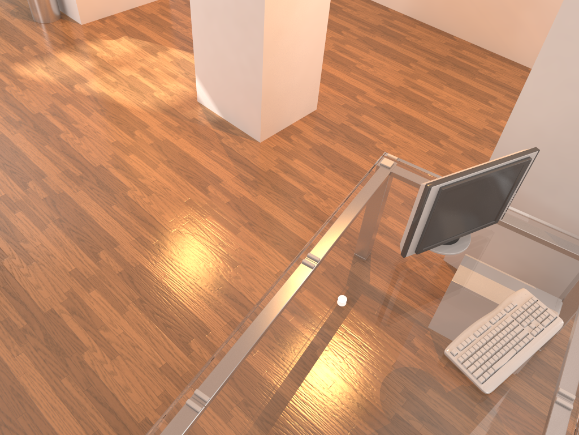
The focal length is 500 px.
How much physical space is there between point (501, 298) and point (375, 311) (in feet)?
1.64

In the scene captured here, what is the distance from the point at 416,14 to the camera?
5193 millimetres

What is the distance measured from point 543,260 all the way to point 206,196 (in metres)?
1.98

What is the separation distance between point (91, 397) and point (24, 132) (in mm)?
2124

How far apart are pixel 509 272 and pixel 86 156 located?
2.74 meters

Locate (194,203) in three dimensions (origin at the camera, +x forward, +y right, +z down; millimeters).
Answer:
(3171, -603, -88)

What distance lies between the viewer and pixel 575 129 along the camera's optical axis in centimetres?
206

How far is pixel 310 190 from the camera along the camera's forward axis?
3328mm

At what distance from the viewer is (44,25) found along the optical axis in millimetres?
4598

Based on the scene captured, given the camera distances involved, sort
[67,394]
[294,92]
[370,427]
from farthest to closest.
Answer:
[294,92] → [67,394] → [370,427]

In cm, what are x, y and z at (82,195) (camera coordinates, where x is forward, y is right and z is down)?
(316, -130, -14)

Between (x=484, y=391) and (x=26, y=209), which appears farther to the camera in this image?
(x=26, y=209)

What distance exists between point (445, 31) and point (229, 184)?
3.12 meters

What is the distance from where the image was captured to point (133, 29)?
4661 mm

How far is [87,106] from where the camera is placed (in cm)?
379

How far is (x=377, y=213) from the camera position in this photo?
85.1 inches

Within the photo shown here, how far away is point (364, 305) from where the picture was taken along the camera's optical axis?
6.01ft

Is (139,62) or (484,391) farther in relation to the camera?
(139,62)

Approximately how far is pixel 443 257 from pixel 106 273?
180 cm

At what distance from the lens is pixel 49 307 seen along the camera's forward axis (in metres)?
2.59

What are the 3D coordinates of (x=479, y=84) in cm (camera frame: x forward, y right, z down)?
(442, 168, -117)

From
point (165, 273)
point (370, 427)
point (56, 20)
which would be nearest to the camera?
point (370, 427)

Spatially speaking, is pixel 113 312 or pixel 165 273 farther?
pixel 165 273
